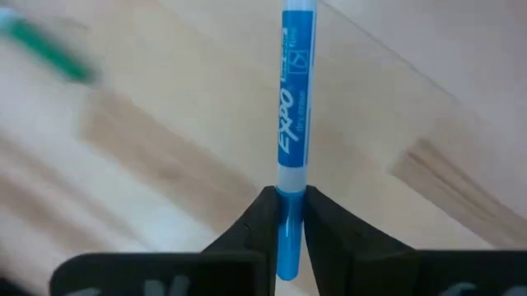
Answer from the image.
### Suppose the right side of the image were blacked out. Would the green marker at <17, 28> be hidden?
No

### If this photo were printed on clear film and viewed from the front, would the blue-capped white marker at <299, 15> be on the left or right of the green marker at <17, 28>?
Right

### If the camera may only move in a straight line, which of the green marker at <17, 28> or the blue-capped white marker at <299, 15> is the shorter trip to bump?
The blue-capped white marker

